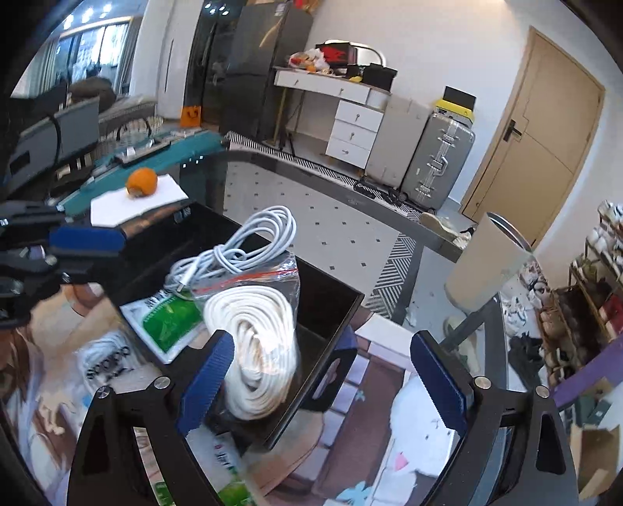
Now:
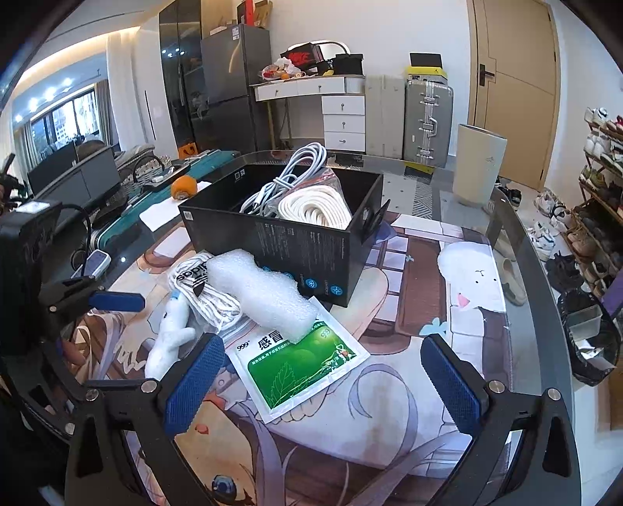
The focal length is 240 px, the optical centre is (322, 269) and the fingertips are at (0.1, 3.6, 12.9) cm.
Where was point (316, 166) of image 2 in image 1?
[278, 248]
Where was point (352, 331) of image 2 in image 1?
[262, 483]
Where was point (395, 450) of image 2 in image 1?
out of view
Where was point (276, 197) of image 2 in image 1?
[212, 276]
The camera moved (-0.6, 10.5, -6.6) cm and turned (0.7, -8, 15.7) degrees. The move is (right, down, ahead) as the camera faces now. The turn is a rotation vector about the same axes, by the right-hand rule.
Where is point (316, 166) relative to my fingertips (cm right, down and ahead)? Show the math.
Match in image 1: (278, 248)
Lens distortion: too large to triangulate
Depth by eye ≈ 23.4 cm
Right of the camera ≈ -0.6 cm
Down from the camera ≈ -10.8 cm
From the fingertips = (right, down, depth) - fingertips = (-0.6, -10.8, 23.4) - (0.1, 3.6, 12.9) = (-0.7, -14.4, 10.5) cm
Between the fingers? no
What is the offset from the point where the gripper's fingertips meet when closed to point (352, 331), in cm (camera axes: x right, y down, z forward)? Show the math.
Match in image 1: (262, 483)
Lens distortion: too large to triangulate
Depth by eye ≈ 17.8 cm
Right of the camera = (x - centre x) * depth / focal length = (352 - 322) * 17.8 / 240 = 2.2 cm
Down from the camera = (y - centre y) * depth / focal length = (331 - 269) * 17.8 / 240 = 4.6 cm
From the fingertips = (right, down, depth) - fingertips = (2.2, 4.6, 17.8) - (0.1, 3.6, 12.9) = (2.1, 1.0, 4.9) cm
Between the fingers? no
